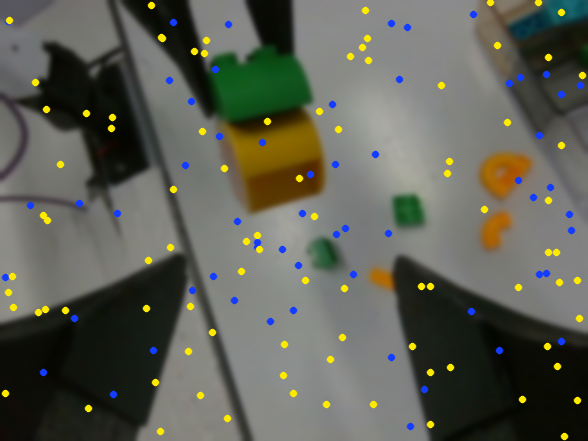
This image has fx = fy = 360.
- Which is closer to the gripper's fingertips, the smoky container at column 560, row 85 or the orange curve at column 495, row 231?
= orange curve
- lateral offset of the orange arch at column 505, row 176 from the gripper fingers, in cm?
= 21.9 right
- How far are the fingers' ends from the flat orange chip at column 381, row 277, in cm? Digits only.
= 27.6
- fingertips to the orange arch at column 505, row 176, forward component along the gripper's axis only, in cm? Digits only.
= 19.8
